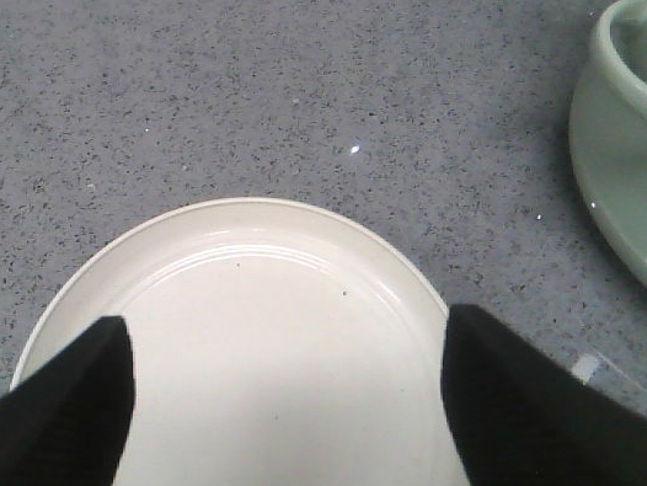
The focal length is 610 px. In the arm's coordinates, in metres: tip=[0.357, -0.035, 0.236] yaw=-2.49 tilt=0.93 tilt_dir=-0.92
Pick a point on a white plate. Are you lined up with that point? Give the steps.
White plate: pixel (288, 334)
Spot straight below the gripper: (275, 475)
Gap right in the image ≈ 0.006 m
Gap up in the image ≈ 0.062 m
Image right, in the arm's axes = (cos(yaw), sin(yaw)) = (cos(-2.49), sin(-2.49)) = (-0.795, -0.606)
Image up, in the arm's axes = (-sin(yaw), cos(yaw)) = (0.606, -0.795)
Move = gap right × image right + gap up × image up = 0.006 × (-0.795, -0.606) + 0.062 × (0.606, -0.795) = (0.033, -0.053) m
Target = tip + move = (0.357, -0.035) + (0.033, -0.053) = (0.390, -0.088) m
Distance to move = √(0.033² + (-0.053)²) = 0.062 m
Lined up (within 0.02 m)? 0.062 ≥ 0.02, so no
